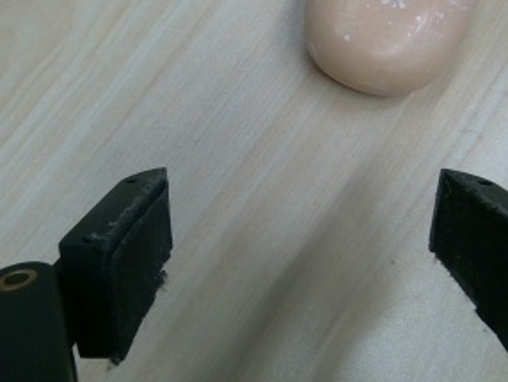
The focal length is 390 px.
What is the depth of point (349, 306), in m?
0.13
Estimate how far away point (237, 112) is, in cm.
14.5
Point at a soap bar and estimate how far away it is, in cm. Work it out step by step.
Pixel: (389, 4)
Edges: (304, 25), (466, 25)
Size in the image = 466 − 304 = 162 px
Real size ≈ 5.4 cm
Depth = focal length × real size / size in the image = 390 × 5.4 / 162 = 13.0 cm
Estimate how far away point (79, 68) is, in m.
0.15
